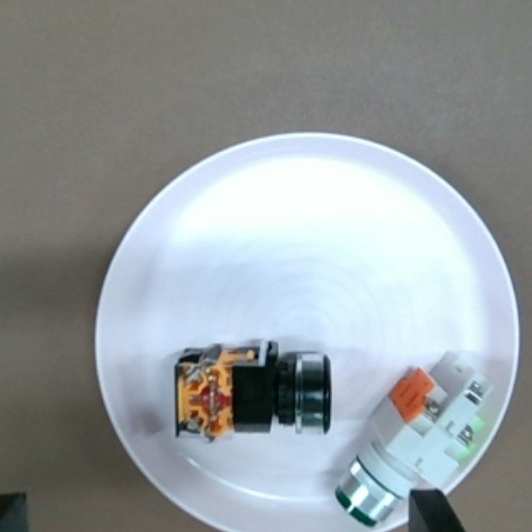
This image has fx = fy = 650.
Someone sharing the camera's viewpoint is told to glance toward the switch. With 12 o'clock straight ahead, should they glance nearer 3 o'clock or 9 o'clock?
3 o'clock
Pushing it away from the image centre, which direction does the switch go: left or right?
right
